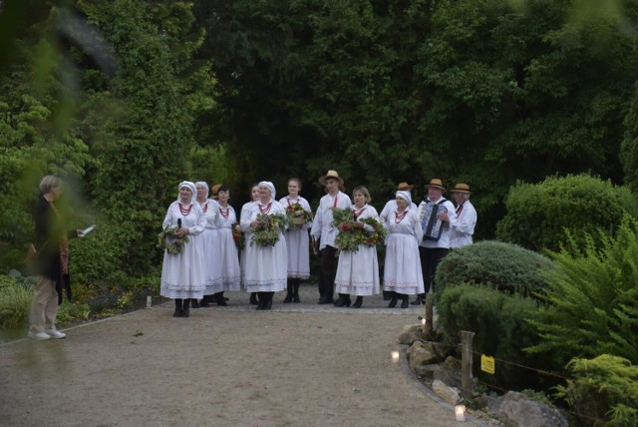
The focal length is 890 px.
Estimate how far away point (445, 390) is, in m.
8.45
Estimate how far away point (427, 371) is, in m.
9.60
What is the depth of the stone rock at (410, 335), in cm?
1142.2
